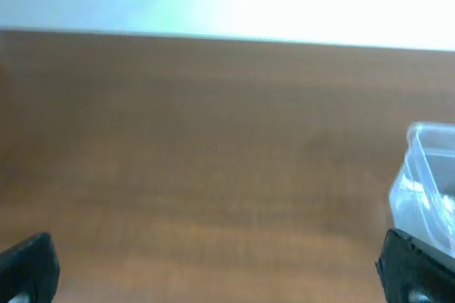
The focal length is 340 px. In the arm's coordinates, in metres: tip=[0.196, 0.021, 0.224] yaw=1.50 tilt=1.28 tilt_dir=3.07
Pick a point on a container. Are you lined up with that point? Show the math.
Container: at (417, 176)
Where the gripper would land if lowered vertically: below the picture
Error right in the picture ~ 0.182 m
Error up in the picture ~ 0.148 m
Picture right, in the arm's axes = (cos(yaw), sin(yaw)) = (cos(1.50), sin(1.50)) = (0.071, 0.997)
Picture up, in the arm's axes = (-sin(yaw), cos(yaw)) = (-0.997, 0.071)
Move = error right * picture right + error up * picture up = 0.182 * (0.071, 0.997) + 0.148 * (-0.997, 0.071) = (-0.135, 0.192) m
Target = tip + move = (0.196, 0.021) + (-0.135, 0.192) = (0.061, 0.213) m
Length of the move = sqrt((-0.135)**2 + 0.192**2) = 0.235 m
Lined up (within 0.02 m)? 0.235 >= 0.02, so no
